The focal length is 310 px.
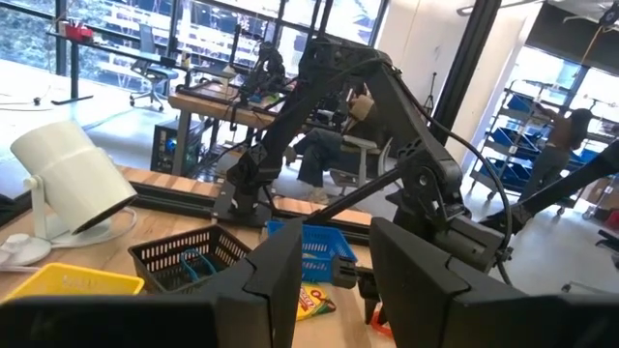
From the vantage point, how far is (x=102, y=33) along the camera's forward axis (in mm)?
3619

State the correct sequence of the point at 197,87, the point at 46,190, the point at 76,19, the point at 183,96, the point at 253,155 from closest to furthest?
the point at 46,190 → the point at 253,155 → the point at 183,96 → the point at 197,87 → the point at 76,19

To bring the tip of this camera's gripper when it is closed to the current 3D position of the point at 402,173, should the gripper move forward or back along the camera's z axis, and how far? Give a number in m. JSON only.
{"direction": "forward", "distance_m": 0.295}

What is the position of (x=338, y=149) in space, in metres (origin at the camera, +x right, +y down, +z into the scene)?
(0.182, -0.182, 2.079)

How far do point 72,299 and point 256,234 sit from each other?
0.631m

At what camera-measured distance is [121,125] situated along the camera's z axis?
138.29 inches

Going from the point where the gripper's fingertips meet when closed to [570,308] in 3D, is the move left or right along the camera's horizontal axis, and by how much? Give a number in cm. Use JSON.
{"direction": "right", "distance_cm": 1.9}

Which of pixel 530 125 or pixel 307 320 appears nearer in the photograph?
pixel 307 320

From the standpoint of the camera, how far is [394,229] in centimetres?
9.4

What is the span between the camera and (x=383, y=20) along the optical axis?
368.0cm

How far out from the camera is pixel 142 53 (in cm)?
363.4

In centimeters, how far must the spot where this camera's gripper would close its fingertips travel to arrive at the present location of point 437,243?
32.6

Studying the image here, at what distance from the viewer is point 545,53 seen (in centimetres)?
408.5

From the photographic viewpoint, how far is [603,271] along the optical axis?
316.7 centimetres

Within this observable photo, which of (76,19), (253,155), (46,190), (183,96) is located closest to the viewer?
(46,190)

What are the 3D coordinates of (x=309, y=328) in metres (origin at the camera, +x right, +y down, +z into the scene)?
(-0.004, 0.221, 0.455)

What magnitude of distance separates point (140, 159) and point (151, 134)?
29.45 inches

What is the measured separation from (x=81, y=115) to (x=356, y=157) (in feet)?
10.335

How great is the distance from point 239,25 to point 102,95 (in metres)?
1.943

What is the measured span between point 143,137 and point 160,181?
2.985m

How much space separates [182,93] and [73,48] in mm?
2855

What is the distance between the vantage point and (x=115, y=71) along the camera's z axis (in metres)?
3.822

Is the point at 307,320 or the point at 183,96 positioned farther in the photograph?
the point at 183,96

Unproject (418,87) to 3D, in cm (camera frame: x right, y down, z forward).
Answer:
(134.3, -112.5, 392.6)

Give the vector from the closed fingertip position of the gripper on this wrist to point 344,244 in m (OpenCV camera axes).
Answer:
(0.054, 0.110, 0.494)

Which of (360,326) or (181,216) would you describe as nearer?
(360,326)

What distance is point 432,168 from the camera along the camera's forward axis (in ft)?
1.253
